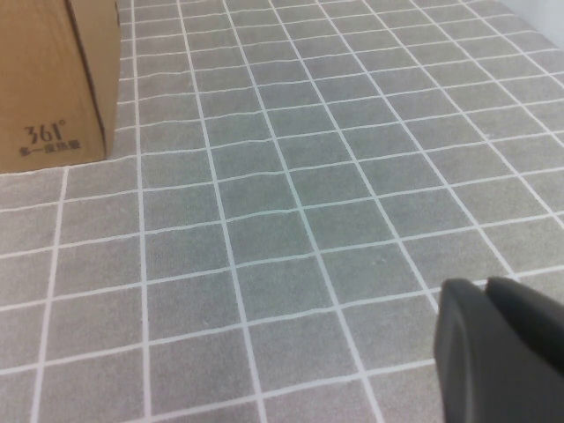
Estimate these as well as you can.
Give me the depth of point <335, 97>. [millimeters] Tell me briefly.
452 millimeters, roughly.
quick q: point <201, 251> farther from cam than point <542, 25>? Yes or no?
no
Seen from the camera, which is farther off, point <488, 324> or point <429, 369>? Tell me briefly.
Point <429, 369>, I'd say.
